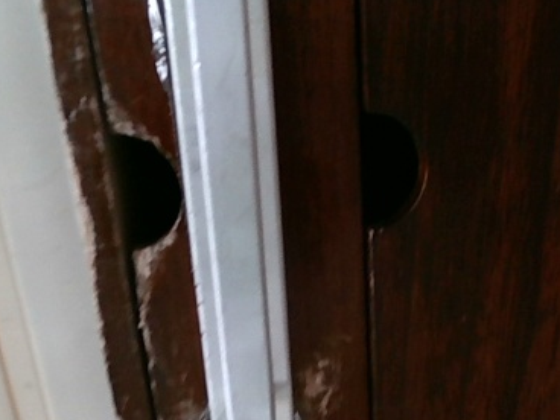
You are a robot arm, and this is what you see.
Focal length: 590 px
Determine the distance from the point at 14,85 to the point at 475,411. (in inches) Leave out the unit.
Answer: 8.1
Determine the distance from the point at 110,130 to the point at 190,2. (in inches) Leave out the unit.
Answer: 1.9
Determine the distance from the point at 539,43 to the point at 501,355. (in inches) Leave out the unit.
Answer: 4.5
Estimate how far from the lens the point at 110,130 is. (in inches) Leave out the unit.
Answer: 7.3
What's the camera's distance to the point at 501,355 in inches? Leave out the unit.
Answer: 8.9
Is the point at 539,43 less than 9.5 in from the camera? Return a boolean.
Answer: True
farther from camera: the point at 475,411 or the point at 14,85?
Answer: point at 475,411
What's the range from the camera to the point at 271,61 in inches? Leave out the unit.
Answer: 7.2
